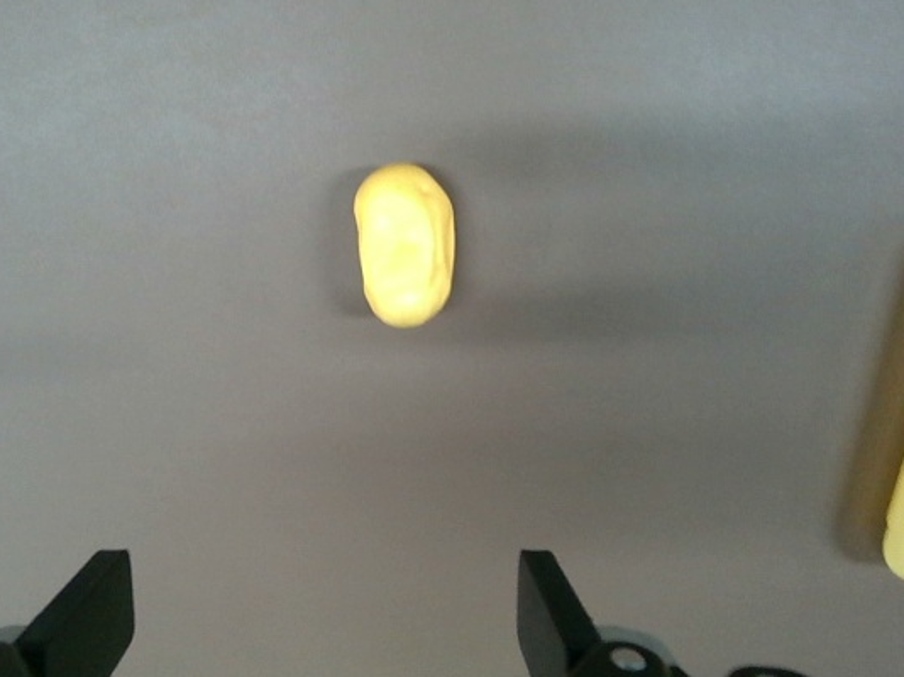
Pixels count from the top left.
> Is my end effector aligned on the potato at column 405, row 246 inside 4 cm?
no
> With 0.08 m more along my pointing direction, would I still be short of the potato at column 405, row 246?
yes
